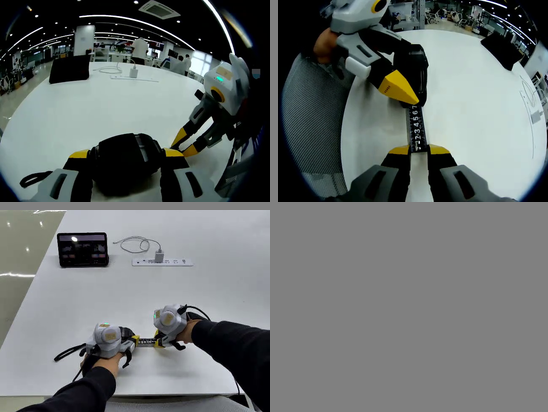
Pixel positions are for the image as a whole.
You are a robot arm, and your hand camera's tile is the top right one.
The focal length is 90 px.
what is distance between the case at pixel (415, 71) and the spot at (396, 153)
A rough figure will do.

The spot at (396, 153) lies at a distance from the case at pixel (415, 71) of about 94 millimetres.

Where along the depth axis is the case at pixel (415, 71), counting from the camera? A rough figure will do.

The scene depth at the case at pixel (415, 71) is 102 millimetres.

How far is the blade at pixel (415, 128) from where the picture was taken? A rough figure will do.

Looking through the camera, the blade at pixel (415, 128) is about 123 millimetres away.

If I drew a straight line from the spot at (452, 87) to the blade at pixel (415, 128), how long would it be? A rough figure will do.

The distance separating the spot at (452, 87) and the blade at pixel (415, 128) is roughly 112 millimetres.

